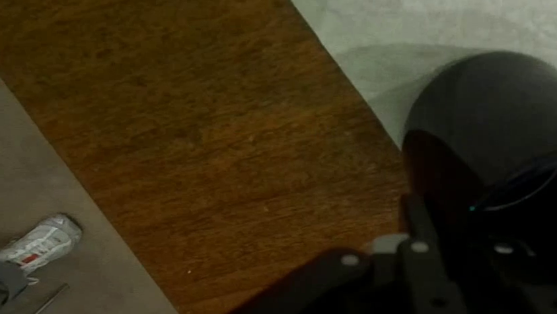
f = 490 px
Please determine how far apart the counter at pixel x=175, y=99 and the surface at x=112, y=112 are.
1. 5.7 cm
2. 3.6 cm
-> 2
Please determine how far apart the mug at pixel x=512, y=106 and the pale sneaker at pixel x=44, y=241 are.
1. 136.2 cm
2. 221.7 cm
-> 1
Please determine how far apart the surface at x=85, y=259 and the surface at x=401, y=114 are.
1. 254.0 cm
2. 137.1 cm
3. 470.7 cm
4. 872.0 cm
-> 2
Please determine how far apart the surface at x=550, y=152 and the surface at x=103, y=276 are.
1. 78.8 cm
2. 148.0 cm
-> 2
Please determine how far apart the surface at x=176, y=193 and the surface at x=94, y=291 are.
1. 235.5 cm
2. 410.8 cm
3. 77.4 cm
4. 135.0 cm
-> 4
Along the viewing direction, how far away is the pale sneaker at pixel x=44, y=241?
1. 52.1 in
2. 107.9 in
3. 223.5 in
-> 1
